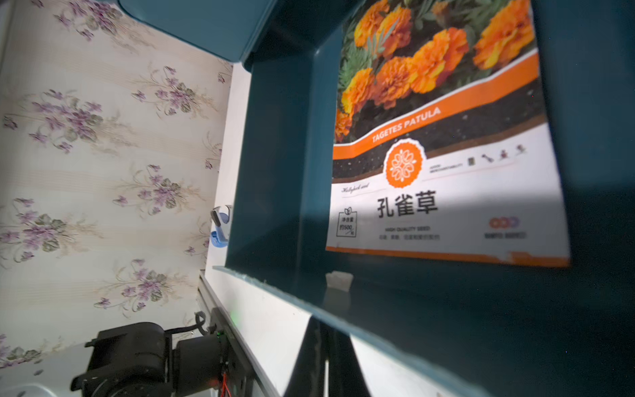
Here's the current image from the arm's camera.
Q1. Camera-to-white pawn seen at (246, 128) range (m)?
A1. No white pawn visible

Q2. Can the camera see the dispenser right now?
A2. No

Q3. Need depth of the surface at (186, 243) from the camera. I need it in m.
A3. 0.577 metres

Q4. Point to an orange marigold seed bag, then give the depth in m.
A4. (440, 155), 0.101 metres

Q5. Quick one: depth of the surface at (448, 40) (m)?
A5. 0.104 metres

